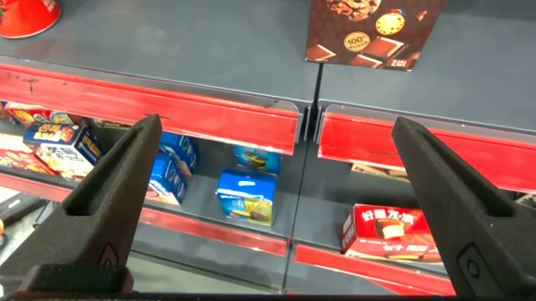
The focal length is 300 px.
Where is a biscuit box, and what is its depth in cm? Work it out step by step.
Location: (380, 15)
Edge pixels: (309, 10), (437, 20)
Size in pixels = sqrt((437 - 309)**2 + (20 - 10)**2) = 128 px
True size ~ 9.1 cm
Depth = focal length * true size / size in pixels = 300 * 9.1 / 128 = 21.3 cm
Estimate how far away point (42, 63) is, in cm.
29.2
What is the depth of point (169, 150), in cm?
56.8
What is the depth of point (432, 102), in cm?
23.9
